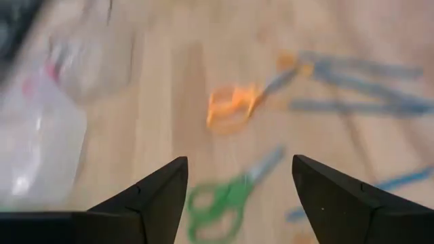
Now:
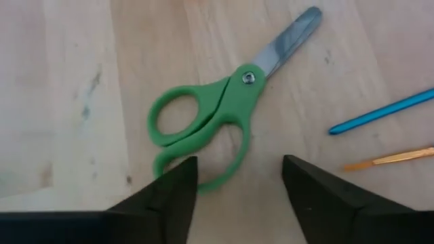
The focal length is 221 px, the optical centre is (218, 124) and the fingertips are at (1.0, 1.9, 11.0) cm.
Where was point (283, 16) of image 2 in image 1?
[265, 148]
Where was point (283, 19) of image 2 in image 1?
[267, 148]
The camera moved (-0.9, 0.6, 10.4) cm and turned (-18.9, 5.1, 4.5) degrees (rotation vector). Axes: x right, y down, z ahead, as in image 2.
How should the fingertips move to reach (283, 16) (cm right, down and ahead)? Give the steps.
In image 1: (265, 148)
Lens distortion: small
With the camera's turn undone = (265, 148) rotated by (18.9, -5.1, -4.5) degrees = (244, 71)
Disparity in y = 71 - 16 = 55 px
Pixels from centre = 71 - 124 = -53 px
Depth = (focal length * move down - pixels from centre * move ahead) / disparity = (221 * 0.6 - (-53) * 10.4) / 55 = (132.6 - (-551.2)) / 55 = 683.8 / 55 = 12.4 cm
Right of the camera = (x - centre x) * depth / focal length = (283 - 218) * 12.4 / 221 = 3.6 cm
Down from the camera = (y - centre y) * depth / focal length = (16 - 124) * 12.4 / 221 = -6.1 cm
Offset = (right, down, depth) - fingertips = (3.6, -6.1, 12.4) - (1.0, 1.9, 11.0) = (2.6, -8.0, 1.4) cm
Between the fingers? no
